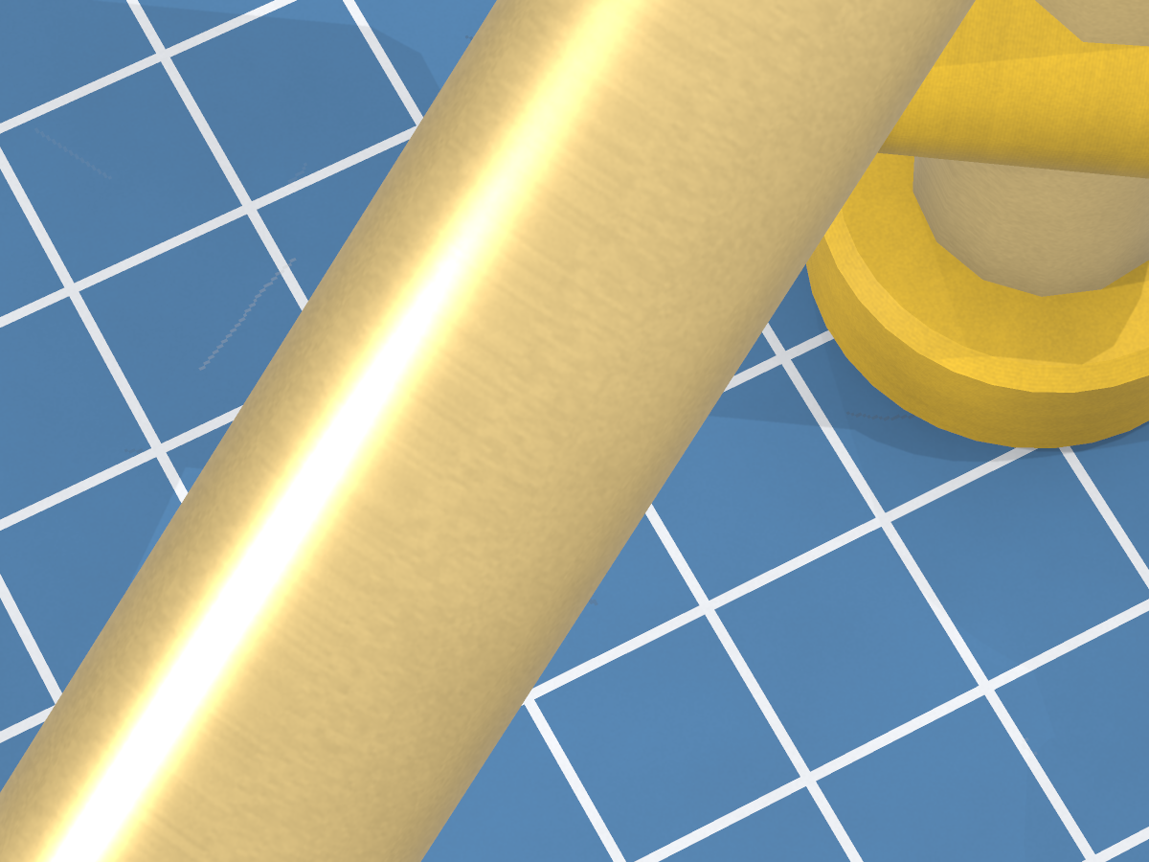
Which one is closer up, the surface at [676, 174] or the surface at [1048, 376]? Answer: Comparing how far the surface at [676, 174] and the surface at [1048, 376] are from the camera, the nearer is the surface at [676, 174].
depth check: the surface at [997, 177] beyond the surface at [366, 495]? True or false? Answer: true
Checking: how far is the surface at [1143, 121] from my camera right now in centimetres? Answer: The camera's distance to the surface at [1143, 121] comes out to 71.2 cm.
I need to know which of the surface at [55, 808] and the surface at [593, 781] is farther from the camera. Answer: Given the surface at [55, 808] and the surface at [593, 781], the farther one from the lens is the surface at [593, 781].
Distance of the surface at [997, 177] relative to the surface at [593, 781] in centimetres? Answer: The actual distance between the surface at [593, 781] and the surface at [997, 177] is close to 14.1 cm.
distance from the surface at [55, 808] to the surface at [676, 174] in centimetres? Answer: A string stretched from the surface at [55, 808] to the surface at [676, 174] would measure 11.7 cm.
